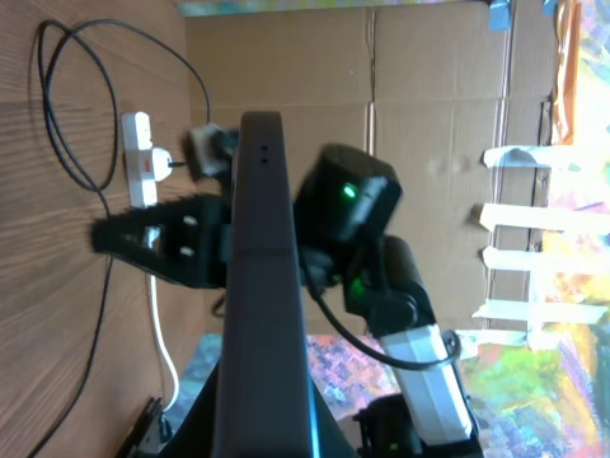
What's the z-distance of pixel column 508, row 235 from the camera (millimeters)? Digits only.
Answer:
1067
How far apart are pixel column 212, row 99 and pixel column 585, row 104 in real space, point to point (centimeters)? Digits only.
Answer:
87.0
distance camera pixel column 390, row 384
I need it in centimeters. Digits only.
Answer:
116.2
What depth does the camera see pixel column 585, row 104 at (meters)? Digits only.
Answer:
1.004
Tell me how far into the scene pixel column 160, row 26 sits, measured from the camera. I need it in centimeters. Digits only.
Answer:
79.0
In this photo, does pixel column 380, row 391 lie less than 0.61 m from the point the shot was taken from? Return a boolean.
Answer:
False
